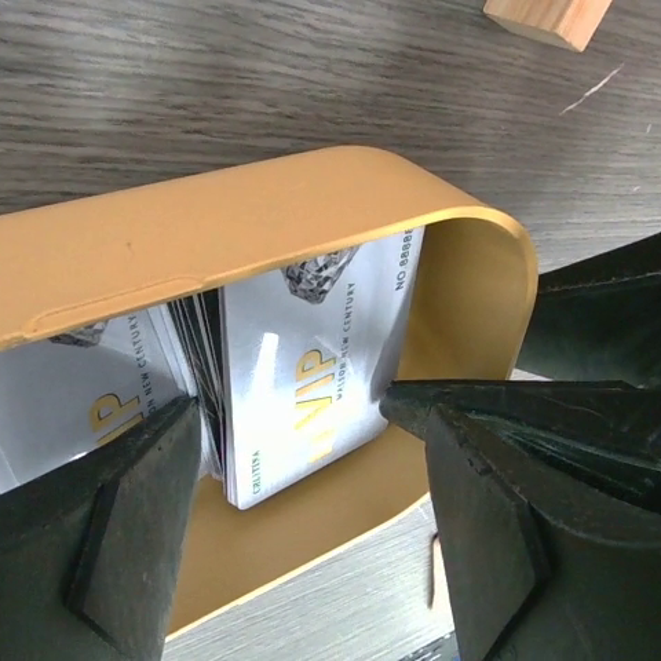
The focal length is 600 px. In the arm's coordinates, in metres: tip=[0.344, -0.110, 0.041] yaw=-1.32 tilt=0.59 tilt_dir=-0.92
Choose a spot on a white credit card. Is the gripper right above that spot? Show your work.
White credit card: pixel (314, 317)
Where the gripper would land: (306, 401)
Gap right in the image ≈ 0.002 m
Gap up in the image ≈ 0.026 m
Image right, in the arm's axes = (cos(yaw), sin(yaw)) = (cos(-1.32), sin(-1.32)) = (0.248, -0.969)
Image up, in the arm's axes = (-sin(yaw), cos(yaw)) = (0.969, 0.248)
Move = gap right × image right + gap up × image up = 0.002 × (0.248, -0.969) + 0.026 × (0.969, 0.248) = (0.026, 0.005) m
New position = tip + move = (0.344, -0.110) + (0.026, 0.005) = (0.370, -0.105) m
Distance to move = √(0.026² + 0.005²) = 0.026 m
Lined up (within 0.02 m)? 0.026 ≥ 0.02, so no
